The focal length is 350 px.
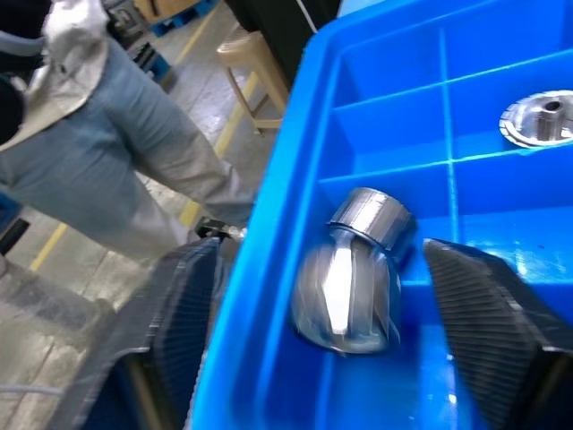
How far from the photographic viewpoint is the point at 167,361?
64 millimetres

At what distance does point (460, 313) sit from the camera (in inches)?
3.30

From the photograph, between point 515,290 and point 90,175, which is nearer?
point 515,290

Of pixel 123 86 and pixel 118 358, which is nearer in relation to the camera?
pixel 118 358

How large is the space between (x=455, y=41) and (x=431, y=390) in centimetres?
16.6

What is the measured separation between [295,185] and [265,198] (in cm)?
1.4

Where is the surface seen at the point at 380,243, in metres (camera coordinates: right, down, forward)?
(0.038, 0.009, 0.137)

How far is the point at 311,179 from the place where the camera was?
0.16 m

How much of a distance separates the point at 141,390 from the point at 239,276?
65 mm

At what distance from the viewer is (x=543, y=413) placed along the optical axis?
62mm

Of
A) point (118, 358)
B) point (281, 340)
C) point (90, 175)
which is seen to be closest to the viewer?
point (118, 358)

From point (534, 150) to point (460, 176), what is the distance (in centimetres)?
2.5

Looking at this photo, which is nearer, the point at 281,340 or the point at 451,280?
the point at 451,280

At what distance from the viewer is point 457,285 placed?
86 millimetres

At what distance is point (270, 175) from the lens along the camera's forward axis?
0.497 feet

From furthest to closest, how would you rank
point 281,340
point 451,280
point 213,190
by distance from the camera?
point 213,190 > point 281,340 > point 451,280

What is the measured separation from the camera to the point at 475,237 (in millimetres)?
149

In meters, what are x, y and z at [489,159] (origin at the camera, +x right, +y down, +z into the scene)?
(0.077, -0.022, 0.131)

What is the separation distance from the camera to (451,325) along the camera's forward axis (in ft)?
0.29

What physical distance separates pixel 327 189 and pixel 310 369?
0.08m

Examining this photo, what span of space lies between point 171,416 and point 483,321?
0.07m

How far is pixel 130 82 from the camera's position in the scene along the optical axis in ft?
2.32

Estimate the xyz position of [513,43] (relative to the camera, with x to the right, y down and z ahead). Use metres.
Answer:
(0.113, -0.087, 0.171)
